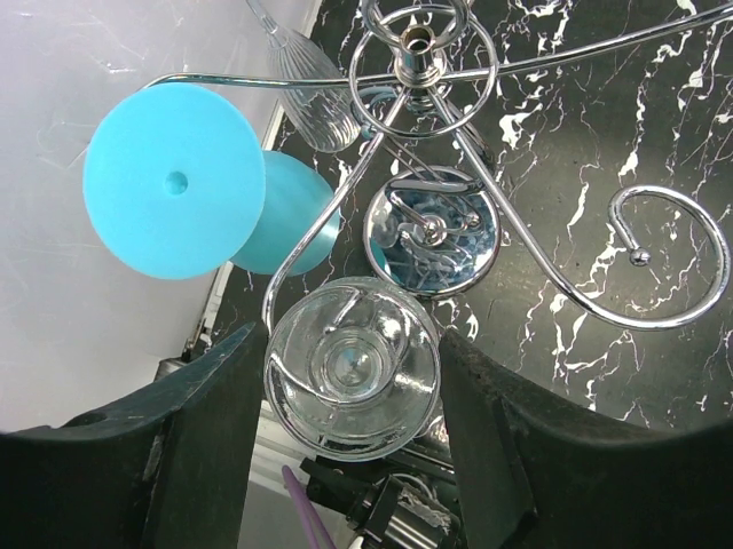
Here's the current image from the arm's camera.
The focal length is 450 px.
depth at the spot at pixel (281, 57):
10.7 inches
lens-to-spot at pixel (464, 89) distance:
19.5 inches
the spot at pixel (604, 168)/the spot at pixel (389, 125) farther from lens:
The spot at pixel (604, 168)
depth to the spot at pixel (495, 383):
3.7 inches
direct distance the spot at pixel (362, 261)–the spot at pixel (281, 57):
10.1 inches
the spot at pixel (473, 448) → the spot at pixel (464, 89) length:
18.8 inches
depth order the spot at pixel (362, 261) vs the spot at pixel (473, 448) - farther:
The spot at pixel (362, 261)
